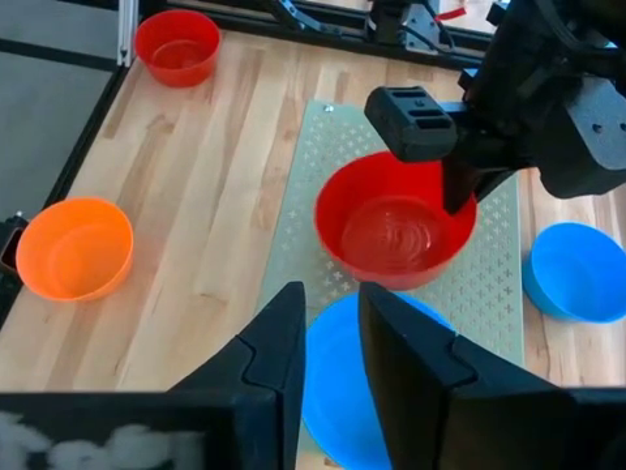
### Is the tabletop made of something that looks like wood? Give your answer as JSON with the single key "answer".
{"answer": "yes"}

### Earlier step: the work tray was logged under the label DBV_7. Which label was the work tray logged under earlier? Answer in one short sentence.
The work tray was logged under the label DBV_7.

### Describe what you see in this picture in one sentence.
Colorful plastic bowls and a blue plate-like dish sit on a wooden table with a perforated metal sheet, while another black robot arm reaches to a bowl and my own gripper's fingers show at the bottom.

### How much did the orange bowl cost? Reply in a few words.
Can't tell from the photo.

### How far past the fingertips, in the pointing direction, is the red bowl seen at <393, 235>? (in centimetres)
23.6cm.

